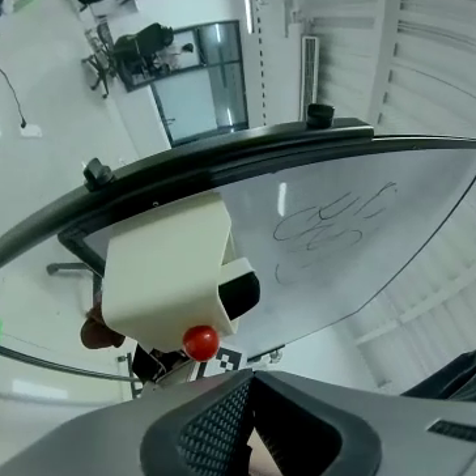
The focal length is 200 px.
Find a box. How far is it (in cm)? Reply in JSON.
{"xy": [161, 272], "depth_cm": 12.7}
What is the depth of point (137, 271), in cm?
12.8
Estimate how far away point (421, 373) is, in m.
1.990
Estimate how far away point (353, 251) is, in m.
0.408
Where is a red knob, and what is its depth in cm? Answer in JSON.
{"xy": [200, 343], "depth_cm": 14.9}
